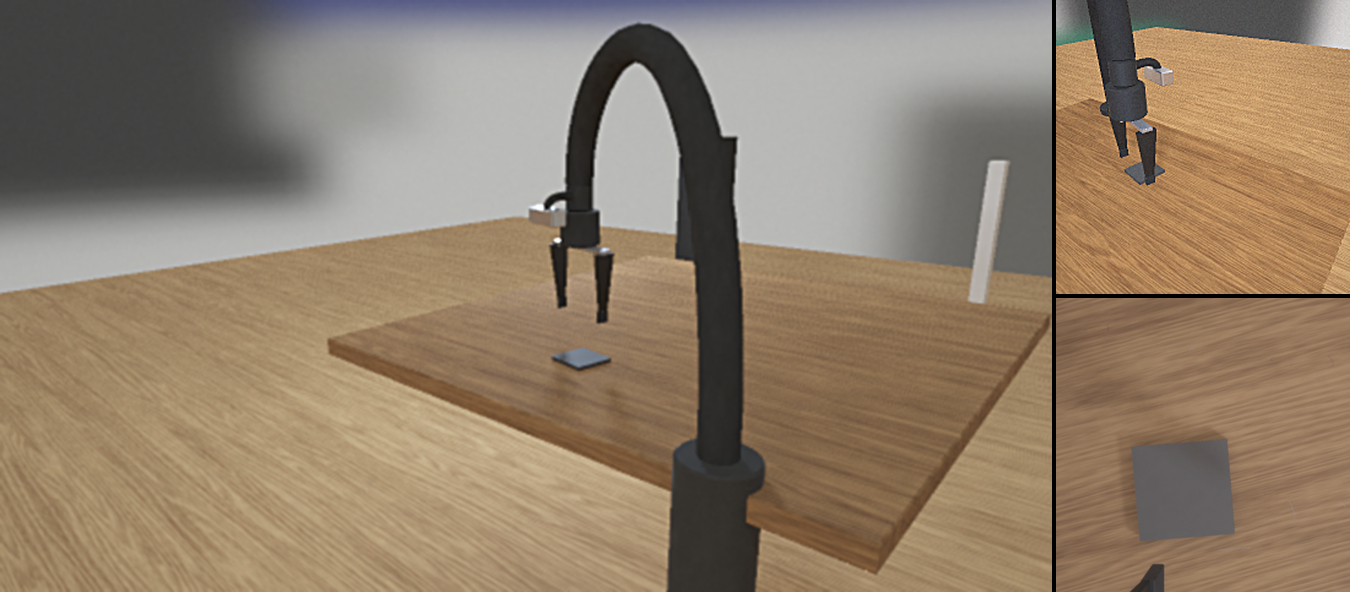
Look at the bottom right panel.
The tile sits 7.8 centimetres from the gripper's fingertips.
